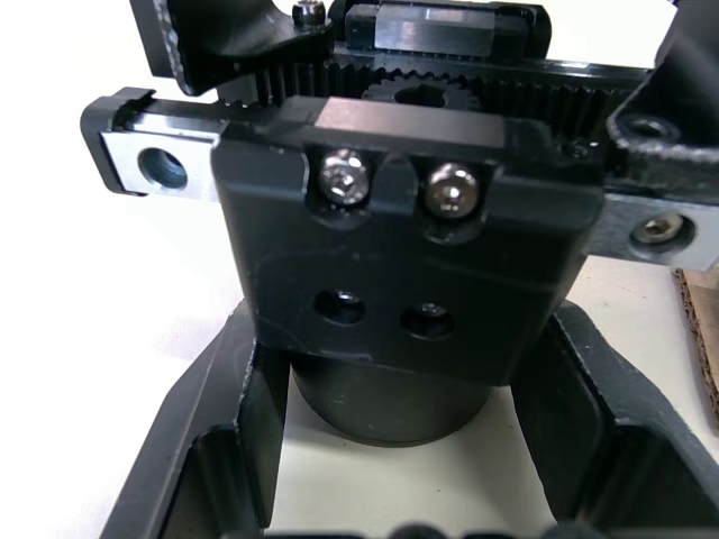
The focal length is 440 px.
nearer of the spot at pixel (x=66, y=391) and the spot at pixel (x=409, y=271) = The spot at pixel (x=409, y=271)
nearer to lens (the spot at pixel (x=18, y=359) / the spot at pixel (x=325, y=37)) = The spot at pixel (x=325, y=37)
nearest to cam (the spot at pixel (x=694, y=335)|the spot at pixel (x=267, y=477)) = The spot at pixel (x=267, y=477)
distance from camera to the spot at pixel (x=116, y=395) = 98 millimeters
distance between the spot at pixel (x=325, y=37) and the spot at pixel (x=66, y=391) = 93 millimeters
